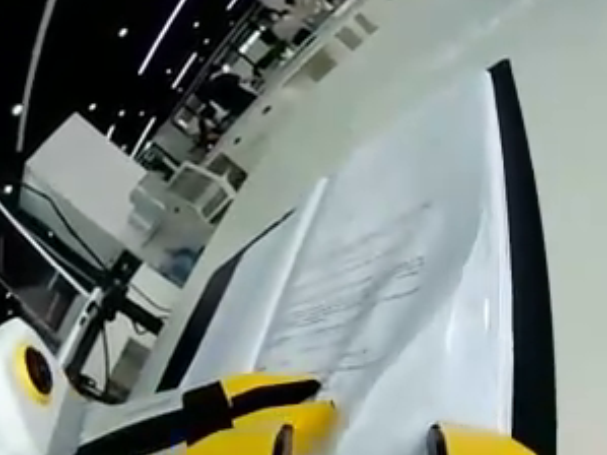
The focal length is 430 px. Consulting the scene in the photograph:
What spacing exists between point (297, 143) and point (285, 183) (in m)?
0.157

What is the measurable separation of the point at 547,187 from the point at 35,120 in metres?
5.029

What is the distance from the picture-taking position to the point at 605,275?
0.122 meters

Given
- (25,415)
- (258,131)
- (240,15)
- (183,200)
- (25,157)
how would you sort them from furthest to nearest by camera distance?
(240,15)
(25,157)
(183,200)
(258,131)
(25,415)

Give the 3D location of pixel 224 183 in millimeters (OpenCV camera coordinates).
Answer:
(-623, -342, 3324)

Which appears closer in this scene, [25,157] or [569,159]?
[569,159]

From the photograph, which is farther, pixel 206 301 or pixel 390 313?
pixel 206 301

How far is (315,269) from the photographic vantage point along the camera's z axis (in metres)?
0.301

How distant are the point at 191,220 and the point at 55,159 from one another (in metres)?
1.973

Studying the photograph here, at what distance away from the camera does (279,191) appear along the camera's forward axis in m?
0.621

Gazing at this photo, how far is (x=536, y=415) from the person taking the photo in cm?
10.9

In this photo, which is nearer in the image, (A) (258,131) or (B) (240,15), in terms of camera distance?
(A) (258,131)

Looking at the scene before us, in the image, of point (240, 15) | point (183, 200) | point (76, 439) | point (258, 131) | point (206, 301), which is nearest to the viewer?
point (76, 439)

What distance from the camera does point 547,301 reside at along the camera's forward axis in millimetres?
136

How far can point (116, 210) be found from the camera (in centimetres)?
425.6

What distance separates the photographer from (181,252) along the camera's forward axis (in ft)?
13.391

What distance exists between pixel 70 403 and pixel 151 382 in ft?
1.335

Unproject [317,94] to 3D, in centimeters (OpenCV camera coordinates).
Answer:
(2.9, -31.0, 96.8)

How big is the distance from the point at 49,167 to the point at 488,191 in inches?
194.12

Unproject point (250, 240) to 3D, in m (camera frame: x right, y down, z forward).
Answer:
(-0.071, 0.017, 0.571)

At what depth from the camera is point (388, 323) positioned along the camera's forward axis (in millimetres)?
193

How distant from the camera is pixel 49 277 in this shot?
0.637 m

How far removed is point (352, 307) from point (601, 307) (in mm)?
137
